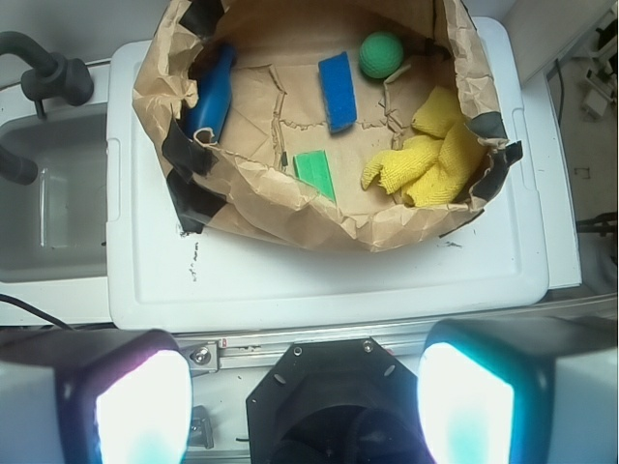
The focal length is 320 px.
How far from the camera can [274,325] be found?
28.2 cm

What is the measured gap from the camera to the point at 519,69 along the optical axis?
0.960ft

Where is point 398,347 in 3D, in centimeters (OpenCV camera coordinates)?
(9.3, 9.8, 27.8)

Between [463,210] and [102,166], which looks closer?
[463,210]

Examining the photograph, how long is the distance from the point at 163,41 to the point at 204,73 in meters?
0.08

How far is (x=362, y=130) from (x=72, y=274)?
322 mm

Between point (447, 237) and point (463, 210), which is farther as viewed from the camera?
point (447, 237)

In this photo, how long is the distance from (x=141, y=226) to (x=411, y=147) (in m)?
0.26

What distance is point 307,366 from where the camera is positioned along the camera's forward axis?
0.818 feet

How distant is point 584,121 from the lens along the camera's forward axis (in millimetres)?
997

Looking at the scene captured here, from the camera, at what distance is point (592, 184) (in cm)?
97.0

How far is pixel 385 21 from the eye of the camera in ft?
0.92

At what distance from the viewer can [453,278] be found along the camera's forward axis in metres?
0.28

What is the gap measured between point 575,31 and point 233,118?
297 mm

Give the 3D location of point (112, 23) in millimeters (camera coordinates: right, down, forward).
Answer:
(-177, -208, 290)

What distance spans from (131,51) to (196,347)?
303 millimetres

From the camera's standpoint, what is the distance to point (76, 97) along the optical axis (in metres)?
0.31

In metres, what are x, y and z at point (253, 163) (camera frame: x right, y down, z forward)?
(-0.022, -0.040, 0.175)

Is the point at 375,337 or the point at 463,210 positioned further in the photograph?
the point at 375,337

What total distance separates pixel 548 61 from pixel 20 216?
545mm

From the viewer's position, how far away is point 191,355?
275 millimetres
